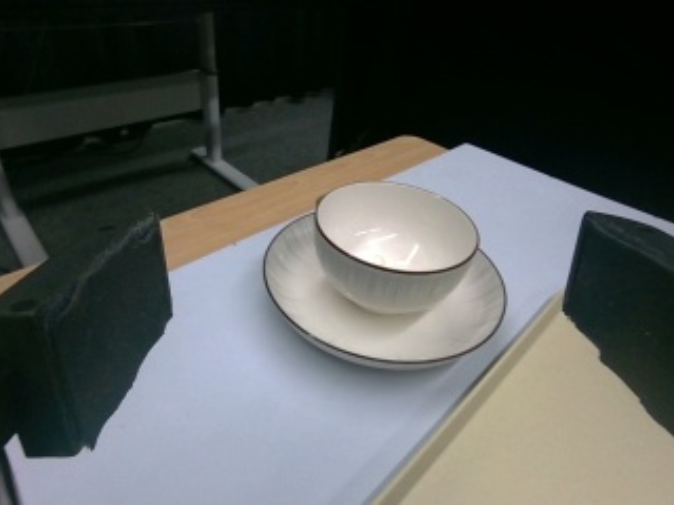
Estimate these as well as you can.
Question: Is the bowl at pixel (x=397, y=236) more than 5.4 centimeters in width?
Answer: yes

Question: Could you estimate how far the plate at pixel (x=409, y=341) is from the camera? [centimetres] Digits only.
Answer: 32.3

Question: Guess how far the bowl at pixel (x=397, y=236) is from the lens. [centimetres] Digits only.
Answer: 36.9

